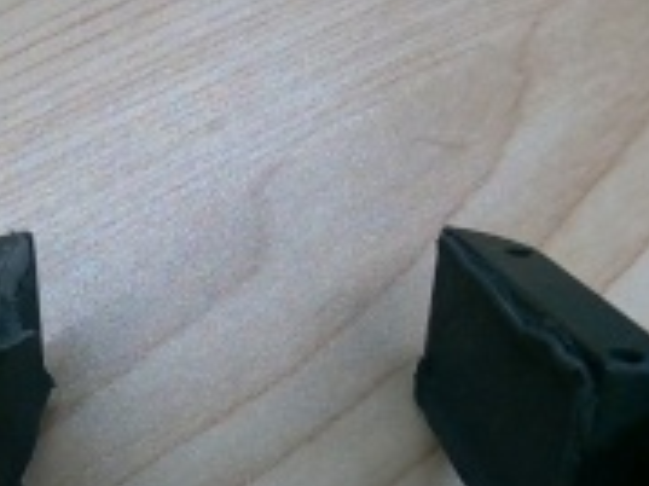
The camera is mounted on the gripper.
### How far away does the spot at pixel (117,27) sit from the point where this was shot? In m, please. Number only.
0.130

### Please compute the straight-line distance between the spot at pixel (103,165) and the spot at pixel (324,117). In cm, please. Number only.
3.6

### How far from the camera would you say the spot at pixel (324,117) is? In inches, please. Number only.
5.0

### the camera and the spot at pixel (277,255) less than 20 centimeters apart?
yes

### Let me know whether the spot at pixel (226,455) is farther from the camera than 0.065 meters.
yes

